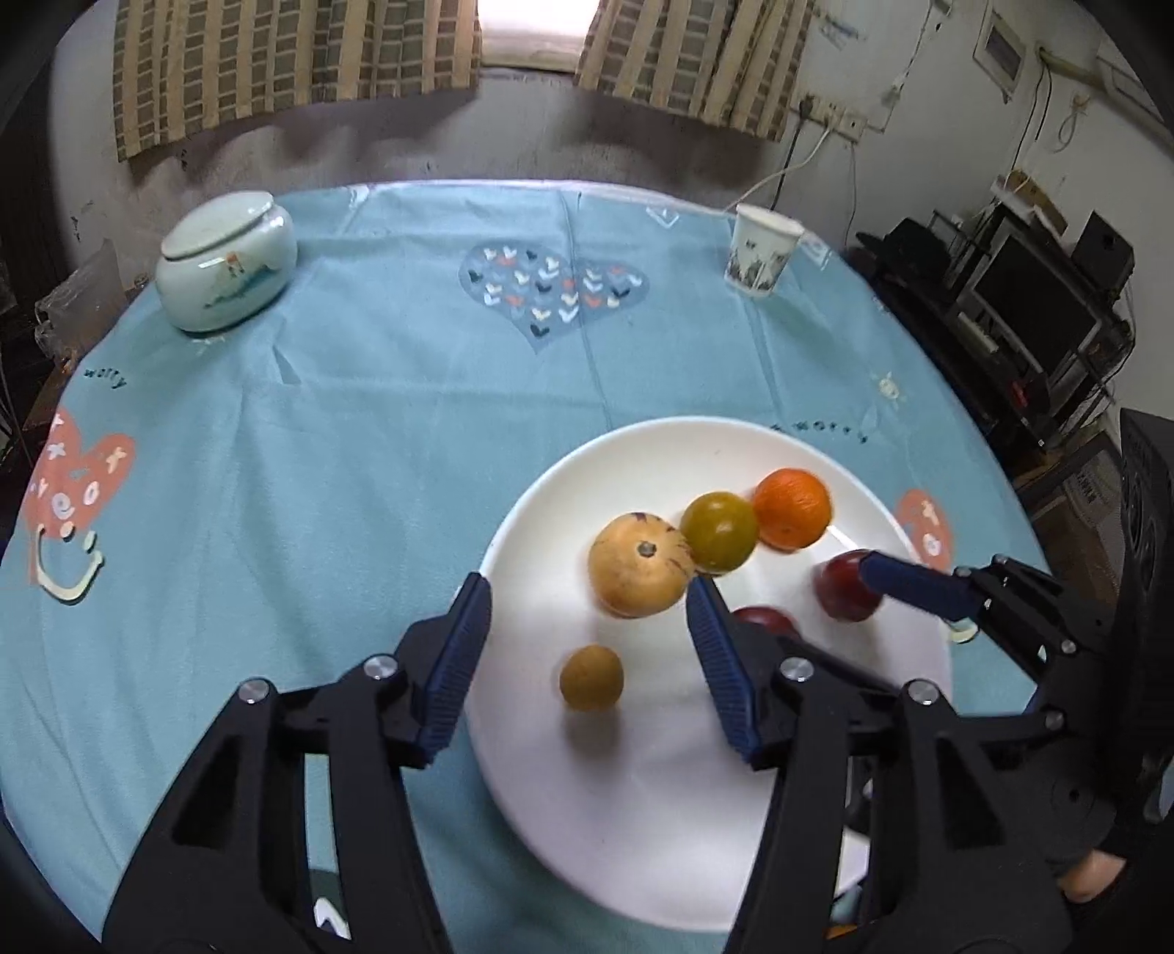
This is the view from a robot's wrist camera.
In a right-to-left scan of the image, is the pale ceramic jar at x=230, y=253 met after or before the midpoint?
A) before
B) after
B
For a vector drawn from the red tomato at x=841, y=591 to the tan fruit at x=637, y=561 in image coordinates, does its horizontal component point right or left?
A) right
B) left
B
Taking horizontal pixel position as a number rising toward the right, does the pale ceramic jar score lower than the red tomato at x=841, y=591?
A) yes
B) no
A
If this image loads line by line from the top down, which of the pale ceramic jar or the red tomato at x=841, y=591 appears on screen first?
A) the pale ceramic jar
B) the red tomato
A
